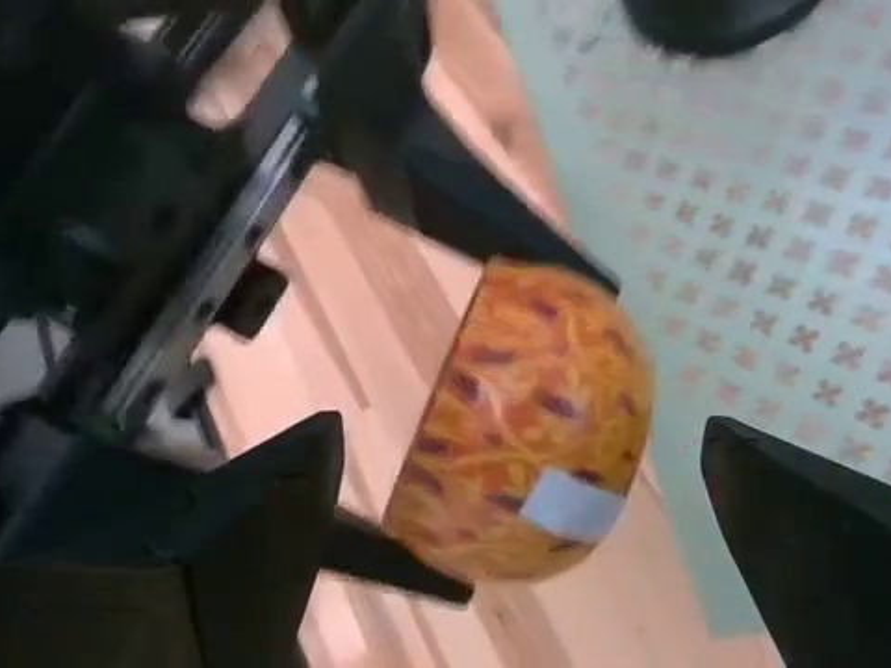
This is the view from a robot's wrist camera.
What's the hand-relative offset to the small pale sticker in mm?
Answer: 5 millimetres to the right, 2 millimetres down, 15 millimetres back
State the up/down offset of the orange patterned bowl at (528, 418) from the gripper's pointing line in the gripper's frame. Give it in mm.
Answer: 10 millimetres up
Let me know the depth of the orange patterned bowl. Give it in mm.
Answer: 95 millimetres
